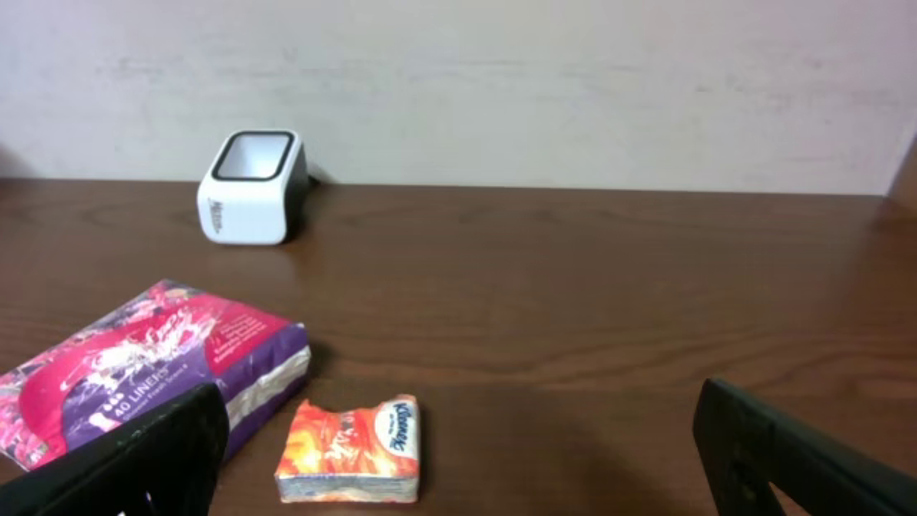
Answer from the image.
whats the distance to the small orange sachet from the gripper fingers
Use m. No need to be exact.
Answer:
I'd put it at 0.16 metres.
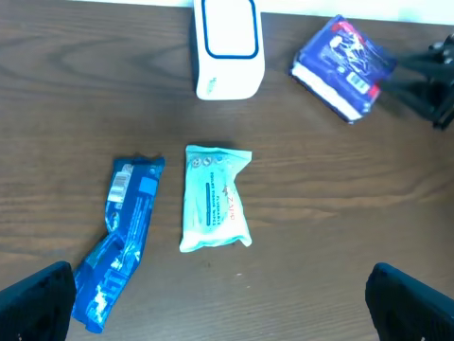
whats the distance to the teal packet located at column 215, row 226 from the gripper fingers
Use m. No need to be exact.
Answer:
I'd put it at 0.25 metres.
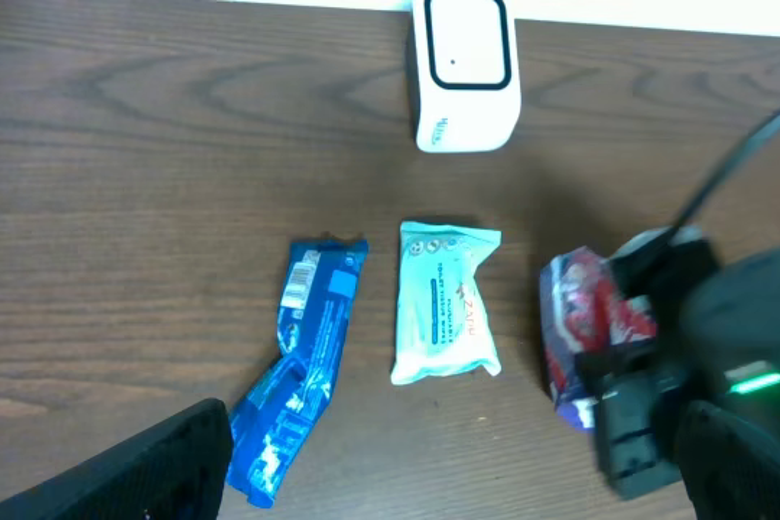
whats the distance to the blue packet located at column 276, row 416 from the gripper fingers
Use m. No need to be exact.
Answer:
I'd put it at 0.25 metres.
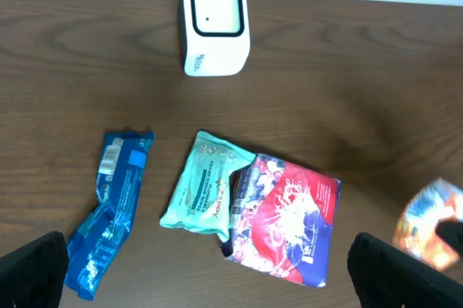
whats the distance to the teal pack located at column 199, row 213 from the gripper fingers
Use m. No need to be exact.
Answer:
I'd put it at 0.24 metres.
